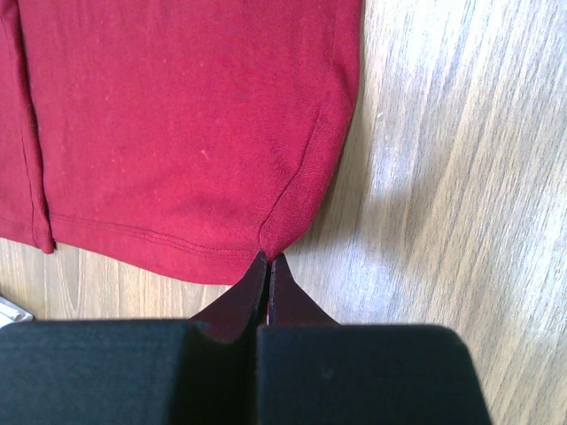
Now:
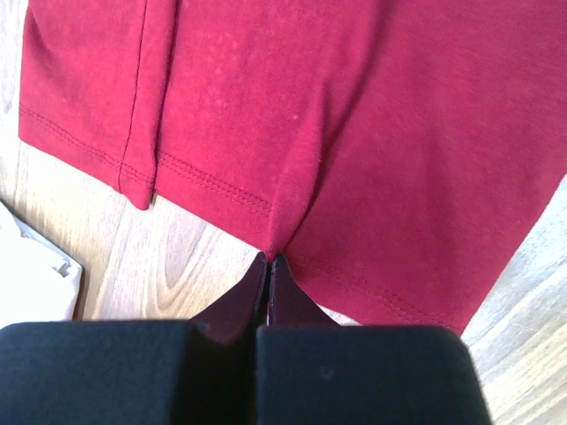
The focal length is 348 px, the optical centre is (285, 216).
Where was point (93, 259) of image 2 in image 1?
[38, 306]
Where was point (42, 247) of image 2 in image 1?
[5, 305]
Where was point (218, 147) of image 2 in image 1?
[70, 199]
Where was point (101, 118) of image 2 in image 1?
[19, 204]
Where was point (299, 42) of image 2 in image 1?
[82, 129]
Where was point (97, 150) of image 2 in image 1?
[20, 224]
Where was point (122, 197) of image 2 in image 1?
[42, 252]
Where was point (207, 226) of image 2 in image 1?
[81, 252]
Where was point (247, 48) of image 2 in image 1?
[65, 140]
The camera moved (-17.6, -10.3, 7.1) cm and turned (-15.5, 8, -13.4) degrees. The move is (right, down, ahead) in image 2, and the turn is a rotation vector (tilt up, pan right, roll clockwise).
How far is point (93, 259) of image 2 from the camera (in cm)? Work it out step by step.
Match in image 1: (38, 306)
Lens distortion: small
Without the rotation = (38, 306) rotated by (15.5, -8, 13.4) degrees = (-45, 144)
Shift in x = -45 − 93 = -138 px
Pixels from centre = -45 − 285 = -330 px
Depth = (focal length × move right − pixels from centre × move ahead) ÷ shift = (348 × (-17.6) − (-330) × 7.1) ÷ (-138) = (-6124.8 − (-2343)) ÷ (-138) = -3781.8 ÷ (-138) = 27.4 cm
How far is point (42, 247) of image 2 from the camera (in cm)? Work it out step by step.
Match in image 1: (5, 305)
Lens distortion: small
Without the rotation = (5, 305) rotated by (15.5, -8, 13.4) degrees = (-87, 134)
Shift in x = -87 − 42 = -129 px
Pixels from centre = -87 − 285 = -372 px
Depth = (focal length × move right − pixels from centre × move ahead) ÷ shift = (348 × (-17.6) − (-372) × 7.1) ÷ (-129) = (-6124.8 − (-2641.2)) ÷ (-129) = -3483.6 ÷ (-129) = 27.0 cm
